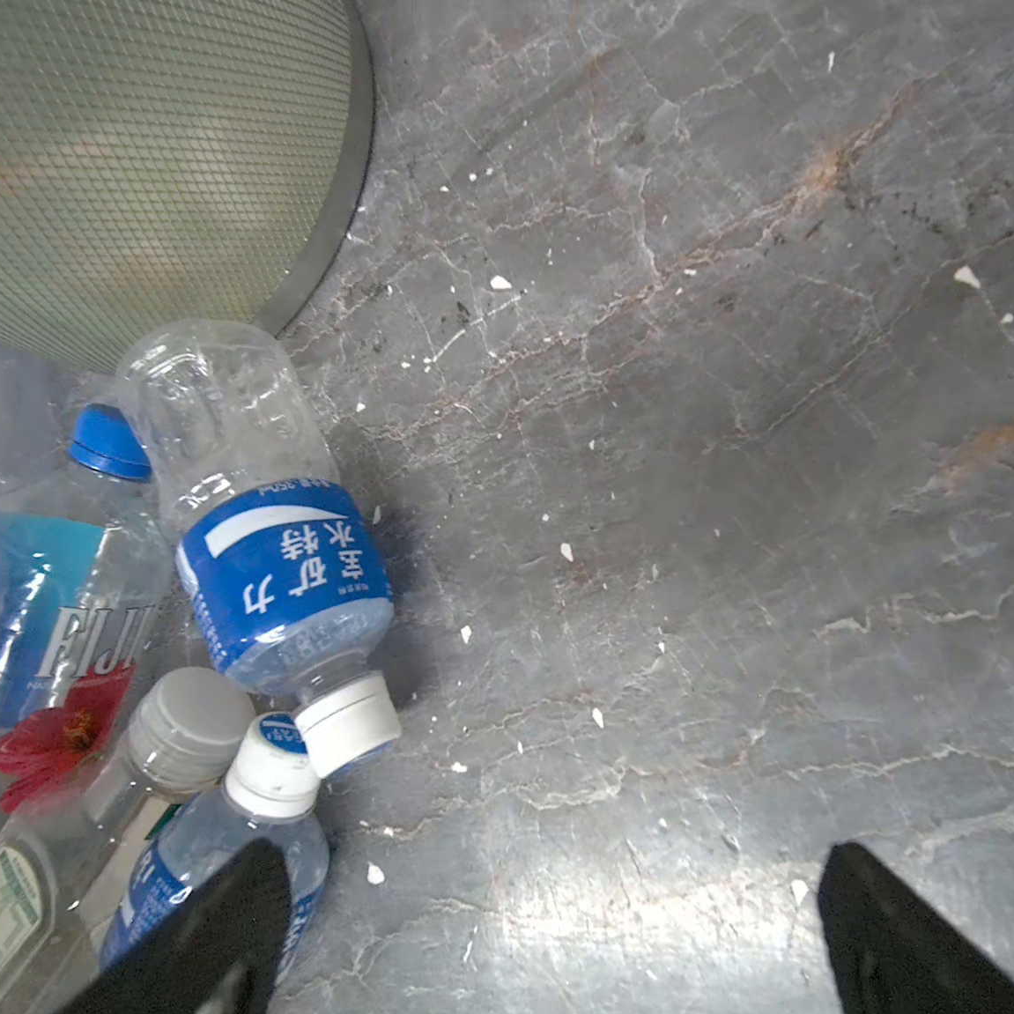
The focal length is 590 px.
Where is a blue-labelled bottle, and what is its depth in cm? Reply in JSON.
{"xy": [279, 563], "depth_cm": 19.2}
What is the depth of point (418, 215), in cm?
25.4
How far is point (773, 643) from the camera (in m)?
0.194
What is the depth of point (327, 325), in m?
0.265
